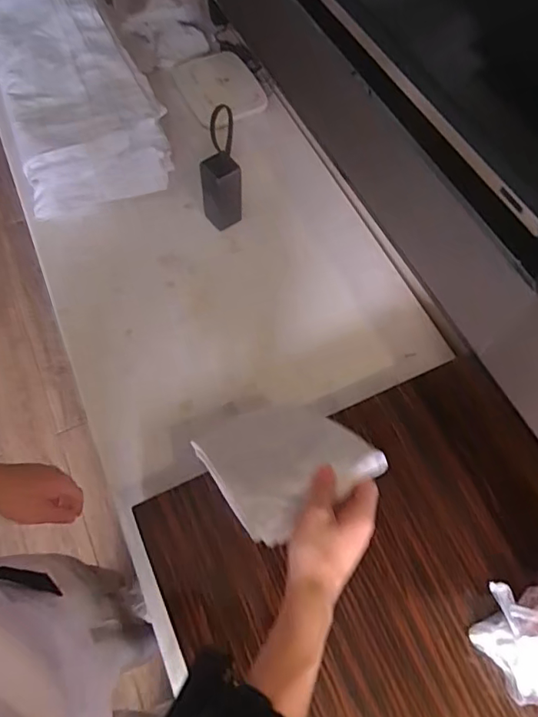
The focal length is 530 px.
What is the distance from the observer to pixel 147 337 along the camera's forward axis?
82.8cm

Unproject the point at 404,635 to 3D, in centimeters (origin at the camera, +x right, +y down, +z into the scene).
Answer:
(15.3, 31.2, 61.4)

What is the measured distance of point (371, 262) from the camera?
3.044ft

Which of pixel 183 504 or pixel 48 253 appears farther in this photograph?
pixel 48 253

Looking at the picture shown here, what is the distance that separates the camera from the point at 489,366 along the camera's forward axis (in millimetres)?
614

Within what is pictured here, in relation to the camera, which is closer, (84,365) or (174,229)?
(84,365)

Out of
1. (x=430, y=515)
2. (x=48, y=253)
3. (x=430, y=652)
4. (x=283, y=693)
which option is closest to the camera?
(x=283, y=693)

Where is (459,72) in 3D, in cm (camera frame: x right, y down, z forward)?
(38.2, -57.6, 103.9)

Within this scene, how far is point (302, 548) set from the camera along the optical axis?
43.3 centimetres

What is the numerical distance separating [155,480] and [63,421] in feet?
2.87

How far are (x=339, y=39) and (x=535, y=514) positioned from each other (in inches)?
23.24

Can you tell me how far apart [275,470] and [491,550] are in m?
0.30

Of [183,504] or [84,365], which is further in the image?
[84,365]

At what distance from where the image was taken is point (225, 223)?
91.5 centimetres

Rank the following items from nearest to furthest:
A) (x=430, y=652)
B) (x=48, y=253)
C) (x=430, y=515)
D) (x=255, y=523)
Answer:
1. (x=255, y=523)
2. (x=430, y=652)
3. (x=430, y=515)
4. (x=48, y=253)

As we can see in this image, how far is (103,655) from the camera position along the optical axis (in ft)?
1.91

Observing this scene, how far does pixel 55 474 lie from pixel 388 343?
0.53 m

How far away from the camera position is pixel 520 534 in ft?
2.11

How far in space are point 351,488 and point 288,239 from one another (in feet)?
1.84

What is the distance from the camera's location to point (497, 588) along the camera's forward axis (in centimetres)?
57.7

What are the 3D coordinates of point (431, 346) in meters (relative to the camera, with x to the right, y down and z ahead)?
(0.261, -0.020, 0.851)

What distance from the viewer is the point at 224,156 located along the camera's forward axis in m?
0.85

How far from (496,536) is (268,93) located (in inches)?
38.55
